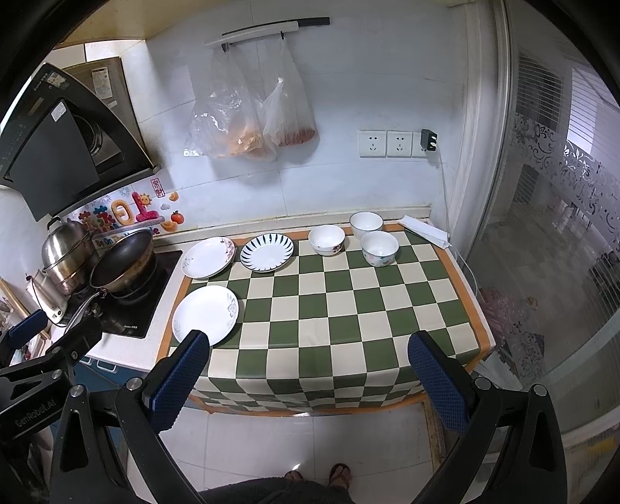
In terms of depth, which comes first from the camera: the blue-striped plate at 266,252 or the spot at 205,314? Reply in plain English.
I'd say the spot at 205,314.

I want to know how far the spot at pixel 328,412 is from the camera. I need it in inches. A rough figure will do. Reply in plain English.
29in or so.

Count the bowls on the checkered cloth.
Three bowls

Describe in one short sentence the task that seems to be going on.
Dishes are being arranged on a table.

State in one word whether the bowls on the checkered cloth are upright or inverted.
Upright

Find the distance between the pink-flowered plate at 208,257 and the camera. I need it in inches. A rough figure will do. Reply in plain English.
I'd estimate 33in.

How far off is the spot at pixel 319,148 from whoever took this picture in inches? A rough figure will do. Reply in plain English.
Close to 28in.

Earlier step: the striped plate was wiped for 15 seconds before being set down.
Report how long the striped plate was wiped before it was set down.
15 seconds

